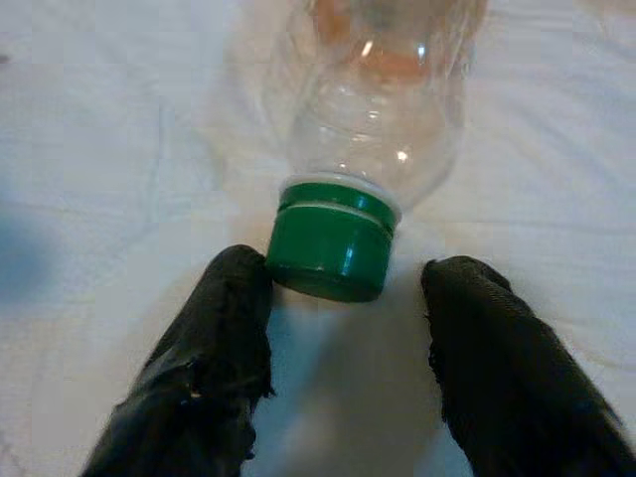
**More than 19 cm between the camera and pixel (556,90)?**
no

**Could you estimate how far the green cap located at (331,240) is from the camera? Use a full sentence.**
The distance from the camera to the green cap located at (331,240) is 9.2 cm.

**distance from camera to pixel (525,97)? Use a full sentence.**
From where the picture was taken, pixel (525,97) is about 14.1 cm away.

**Judging from the image, how far is pixel (515,253) from the green cap located at (331,240)? Use a full sentence.**
The straight-line distance between pixel (515,253) and the green cap located at (331,240) is 5.8 cm.

